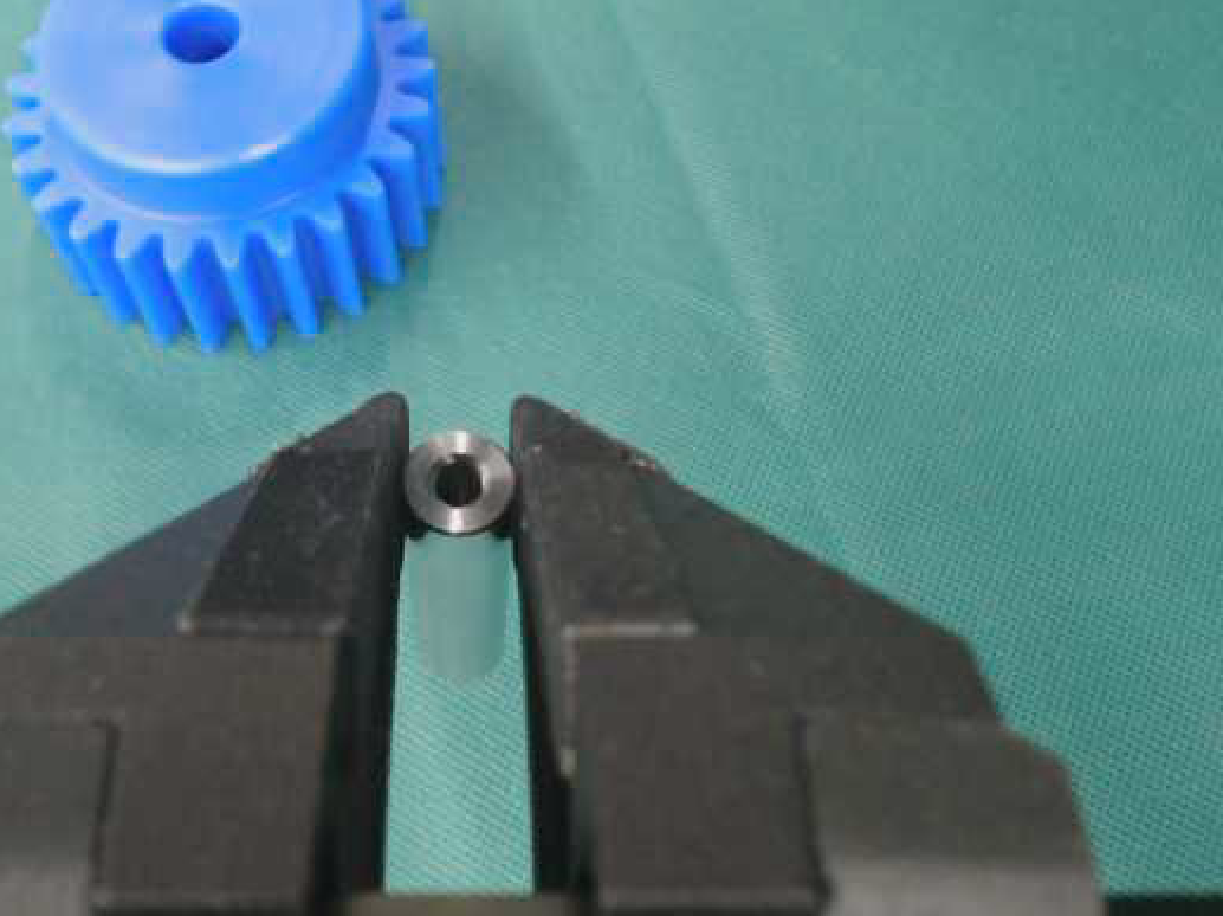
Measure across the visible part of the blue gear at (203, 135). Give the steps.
Actual span ~ 7.6 cm
Edges: (23, 184), (434, 74)
Apparent span = sqrt((434 - 23)**2 + (184 - 74)**2) = 425 px
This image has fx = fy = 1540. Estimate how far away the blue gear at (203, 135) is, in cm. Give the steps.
Distance from the camera = focal length * actual span / apparent span = 1540 * 7.6 / 425 = 27.5 cm
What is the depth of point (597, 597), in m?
0.103
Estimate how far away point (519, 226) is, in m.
0.298
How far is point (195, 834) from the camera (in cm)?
7.8
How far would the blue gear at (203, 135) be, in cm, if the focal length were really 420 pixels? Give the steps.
Distance from the camera = focal length * actual span / apparent span = 420 * 7.6 / 425 = 7.5 cm
